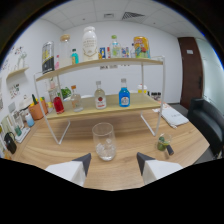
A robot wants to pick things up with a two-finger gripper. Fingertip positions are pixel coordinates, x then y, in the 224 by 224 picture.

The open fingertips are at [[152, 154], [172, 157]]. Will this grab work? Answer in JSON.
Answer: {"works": false, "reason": "off_balance"}

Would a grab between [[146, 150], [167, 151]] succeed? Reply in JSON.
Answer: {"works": false, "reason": "finger_hits_object"}

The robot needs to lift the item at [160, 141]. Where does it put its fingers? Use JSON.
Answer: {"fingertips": [[153, 144], [172, 144]]}

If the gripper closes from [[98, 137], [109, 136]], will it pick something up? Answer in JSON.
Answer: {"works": false, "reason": "too_narrow"}

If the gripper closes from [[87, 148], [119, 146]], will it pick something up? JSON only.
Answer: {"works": false, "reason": "slips"}

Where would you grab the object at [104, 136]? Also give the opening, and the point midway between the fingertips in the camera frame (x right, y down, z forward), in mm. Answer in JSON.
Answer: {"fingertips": [[90, 139], [117, 134]], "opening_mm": 85, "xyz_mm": [-25, 74, 258]}

